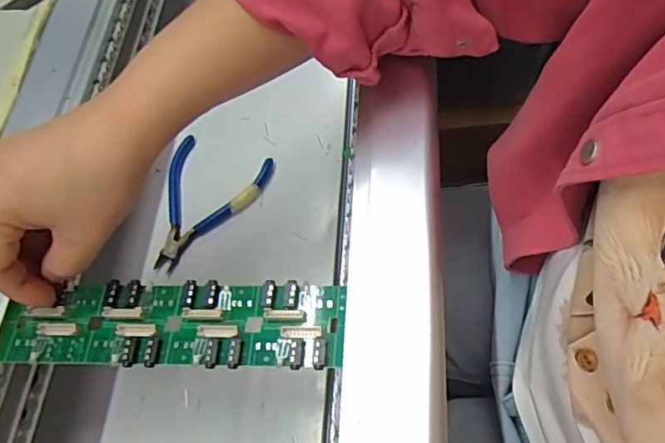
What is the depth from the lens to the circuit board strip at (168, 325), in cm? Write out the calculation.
Edges: (1, 322), (345, 327)
Real span across the line of sight ≈ 17.9 cm
Span in the image = √((345 − 1)² + (327 − 322)²) = 344 px
Focal length ≈ 540 px
Depth = focal length × real span ÷ span in the image = 540 × 17.9 ÷ 344 = 28.1 cm
